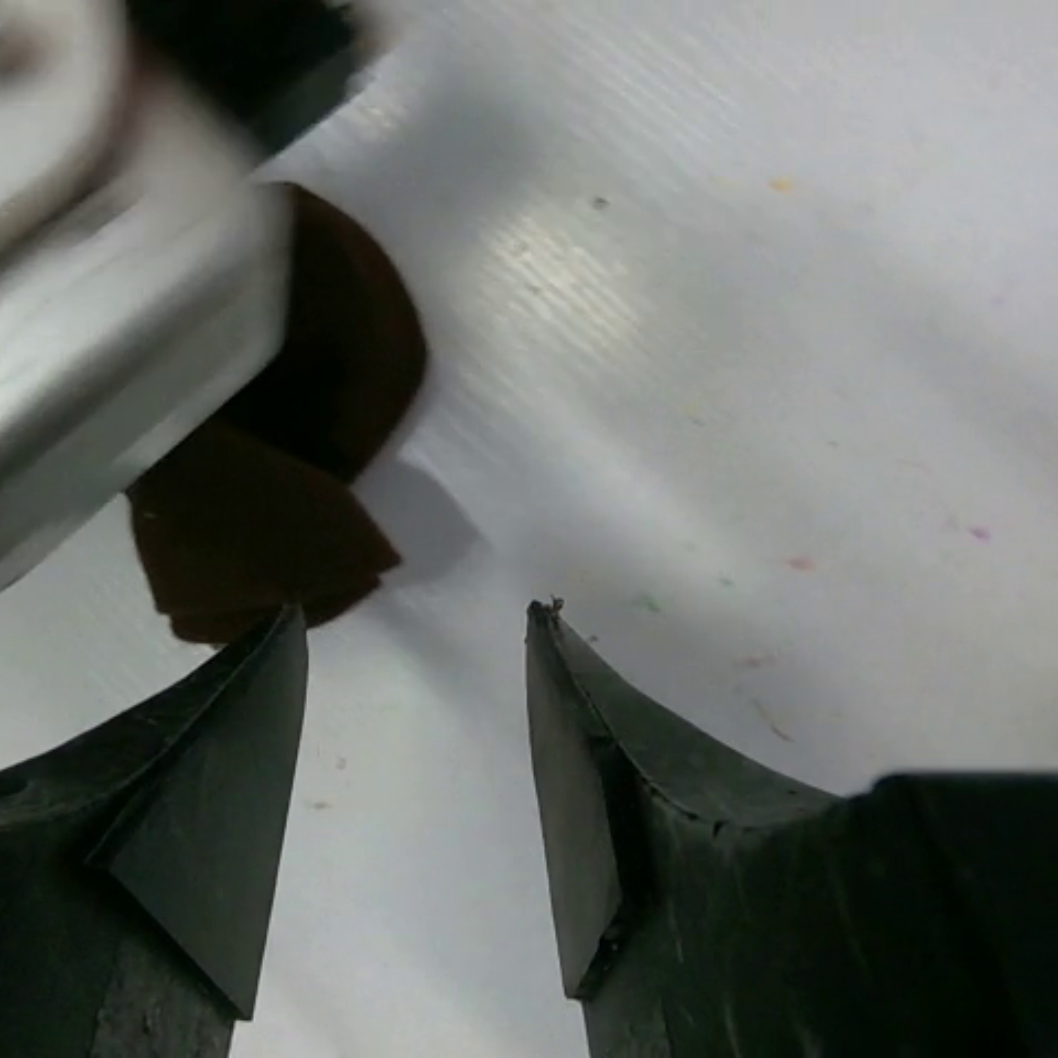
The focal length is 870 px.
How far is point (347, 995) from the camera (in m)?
0.24
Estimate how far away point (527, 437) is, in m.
0.23
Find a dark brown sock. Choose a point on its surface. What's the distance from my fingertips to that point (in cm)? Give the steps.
Where the fingertips would meet: at (412, 632), depth: about 14.9 cm
Dark brown sock: at (252, 523), depth: about 19.6 cm
Forward = object depth - fingertip depth = 19.6 - 14.9 = 4.7 cm
Right of the fingertips: about -3.8 cm
Down from the fingertips: about -1.9 cm
Distance = sqrt(forward^2 + right^2 + down^2) = sqrt(4.7^2 + (-3.8)^2 + (-1.9)^2) = 6.3 cm
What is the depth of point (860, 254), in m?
0.21
